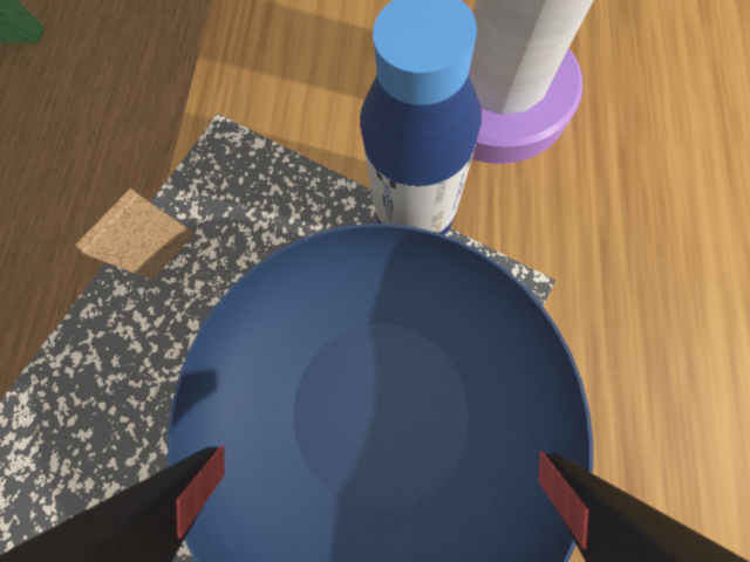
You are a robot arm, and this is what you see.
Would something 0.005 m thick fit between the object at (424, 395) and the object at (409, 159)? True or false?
true
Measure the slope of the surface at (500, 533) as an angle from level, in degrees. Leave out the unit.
44
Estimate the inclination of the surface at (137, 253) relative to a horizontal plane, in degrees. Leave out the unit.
90
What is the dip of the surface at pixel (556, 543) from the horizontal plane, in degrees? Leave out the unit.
83
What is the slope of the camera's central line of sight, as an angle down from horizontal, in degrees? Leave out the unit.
75
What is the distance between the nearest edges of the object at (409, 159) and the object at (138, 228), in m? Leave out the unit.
0.113
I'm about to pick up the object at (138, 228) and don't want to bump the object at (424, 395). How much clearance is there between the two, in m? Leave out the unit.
0.070
